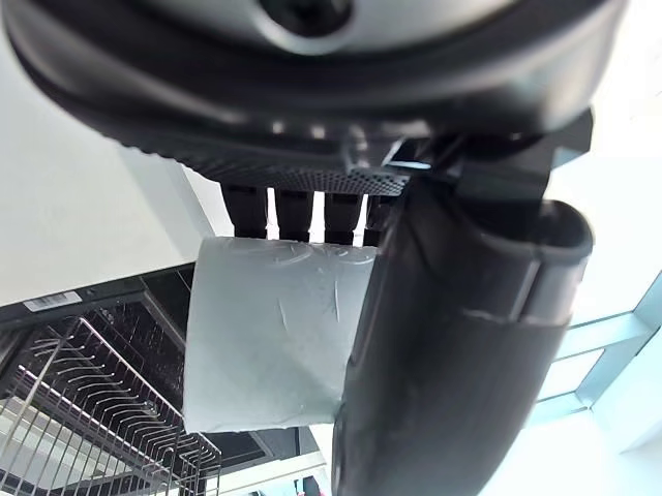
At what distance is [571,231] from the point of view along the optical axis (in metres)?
0.053

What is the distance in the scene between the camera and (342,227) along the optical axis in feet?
0.477

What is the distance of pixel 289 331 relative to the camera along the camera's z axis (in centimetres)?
11.6

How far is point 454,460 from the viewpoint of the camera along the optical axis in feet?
0.211

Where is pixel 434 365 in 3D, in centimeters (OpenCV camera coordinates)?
(1.7, 2.0, 5.9)

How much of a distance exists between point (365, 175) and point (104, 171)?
0.976 ft

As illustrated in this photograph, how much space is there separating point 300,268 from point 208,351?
44mm

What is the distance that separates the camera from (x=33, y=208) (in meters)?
0.297

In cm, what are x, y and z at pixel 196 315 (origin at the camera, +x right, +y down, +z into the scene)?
(-5.2, 2.0, 11.0)

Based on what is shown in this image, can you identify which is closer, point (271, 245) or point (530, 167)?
point (530, 167)

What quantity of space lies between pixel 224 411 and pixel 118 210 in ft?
0.938

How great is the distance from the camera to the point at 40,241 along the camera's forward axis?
1.055ft

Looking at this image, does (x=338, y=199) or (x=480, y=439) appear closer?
(x=480, y=439)

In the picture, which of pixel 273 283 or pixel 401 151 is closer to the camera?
pixel 401 151

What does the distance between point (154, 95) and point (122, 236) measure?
1.133ft

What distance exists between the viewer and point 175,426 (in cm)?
61.1

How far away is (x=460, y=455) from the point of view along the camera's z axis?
0.208ft

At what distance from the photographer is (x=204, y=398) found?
107 mm

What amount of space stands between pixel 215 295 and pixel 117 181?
25.1cm

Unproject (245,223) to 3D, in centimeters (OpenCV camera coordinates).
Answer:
(-4.1, -1.5, 13.1)

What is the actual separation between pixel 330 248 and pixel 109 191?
10.73 inches
